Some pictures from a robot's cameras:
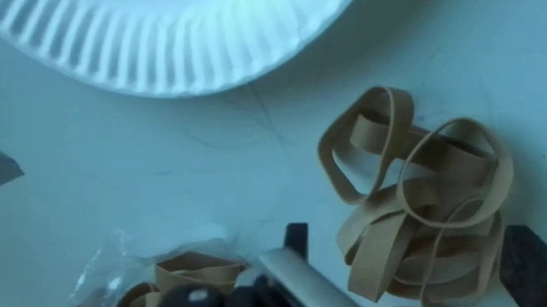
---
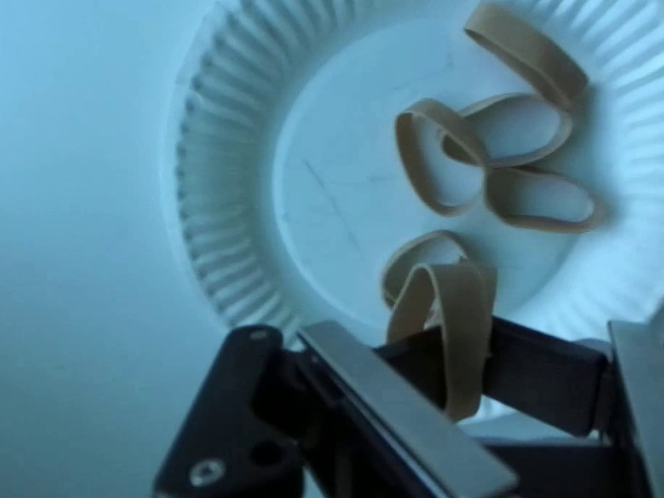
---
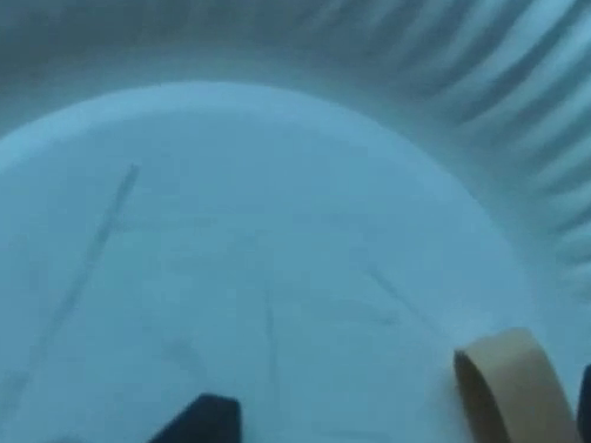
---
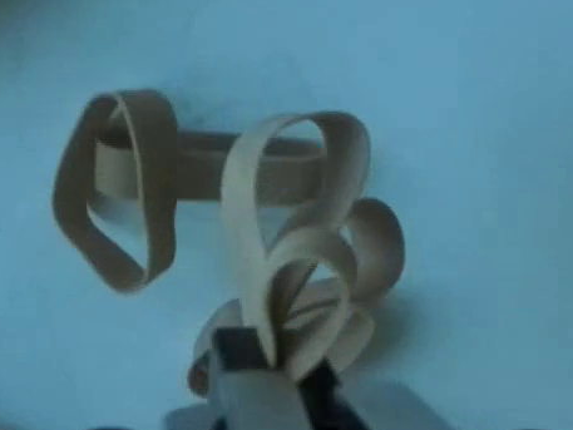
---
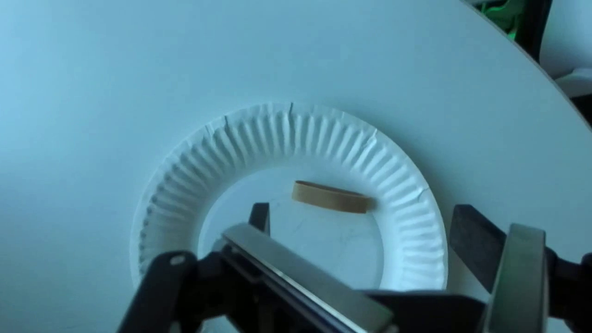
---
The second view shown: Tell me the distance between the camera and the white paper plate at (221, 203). ~24.3 centimeters
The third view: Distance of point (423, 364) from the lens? ~16.5 centimeters
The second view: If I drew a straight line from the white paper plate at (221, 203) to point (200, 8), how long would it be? ~8.1 centimeters
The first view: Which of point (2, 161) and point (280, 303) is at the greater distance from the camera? point (2, 161)
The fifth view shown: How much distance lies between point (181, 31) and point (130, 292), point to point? ~20.5 centimeters
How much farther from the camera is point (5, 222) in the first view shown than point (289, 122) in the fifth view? 6.8 centimeters
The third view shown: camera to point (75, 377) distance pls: ~14.5 centimeters
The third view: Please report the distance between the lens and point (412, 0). ~15.4 centimeters
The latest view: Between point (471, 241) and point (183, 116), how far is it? ~20.2 centimeters
